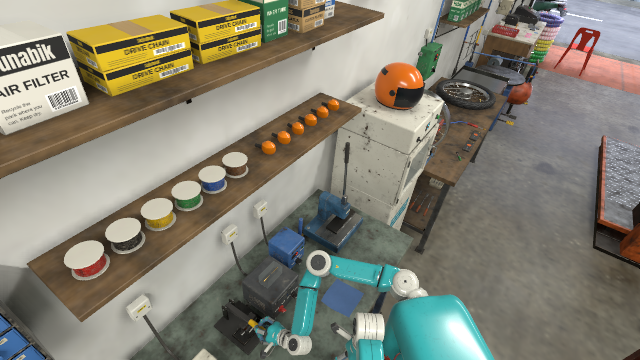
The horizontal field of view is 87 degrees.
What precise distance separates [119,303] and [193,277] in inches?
13.02

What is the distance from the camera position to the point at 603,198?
3.40 m

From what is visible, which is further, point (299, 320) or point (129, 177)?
point (299, 320)

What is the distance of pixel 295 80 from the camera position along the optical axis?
1.48 meters

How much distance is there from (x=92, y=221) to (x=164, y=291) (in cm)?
51.0

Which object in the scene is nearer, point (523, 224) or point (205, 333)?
point (205, 333)

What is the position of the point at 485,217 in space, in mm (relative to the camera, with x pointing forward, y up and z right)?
(3284, -362, 1596)

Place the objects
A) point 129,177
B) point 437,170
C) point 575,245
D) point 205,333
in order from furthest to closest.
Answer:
point 575,245 > point 437,170 > point 205,333 > point 129,177

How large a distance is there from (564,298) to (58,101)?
3312 millimetres

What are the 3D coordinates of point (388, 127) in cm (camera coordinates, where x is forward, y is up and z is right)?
(179.3, 27.6, 36.1)

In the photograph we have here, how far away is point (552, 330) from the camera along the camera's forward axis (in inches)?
96.22

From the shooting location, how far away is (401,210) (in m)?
2.40

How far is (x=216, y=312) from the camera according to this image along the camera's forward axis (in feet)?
4.90

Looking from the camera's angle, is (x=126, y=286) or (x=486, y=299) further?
(x=486, y=299)

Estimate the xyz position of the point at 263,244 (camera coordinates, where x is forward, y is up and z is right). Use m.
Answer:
(1.799, -0.341, -0.298)

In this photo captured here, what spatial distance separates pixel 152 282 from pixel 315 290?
0.61 meters

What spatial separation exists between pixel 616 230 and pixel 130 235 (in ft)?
13.30

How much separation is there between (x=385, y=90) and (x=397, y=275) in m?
1.03

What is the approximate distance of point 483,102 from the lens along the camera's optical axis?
10.338ft

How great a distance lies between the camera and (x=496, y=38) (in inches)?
197.62

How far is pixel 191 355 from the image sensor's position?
135.2 cm

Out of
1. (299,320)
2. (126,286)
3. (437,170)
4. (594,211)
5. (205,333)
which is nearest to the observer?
(126,286)

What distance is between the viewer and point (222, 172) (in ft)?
3.59
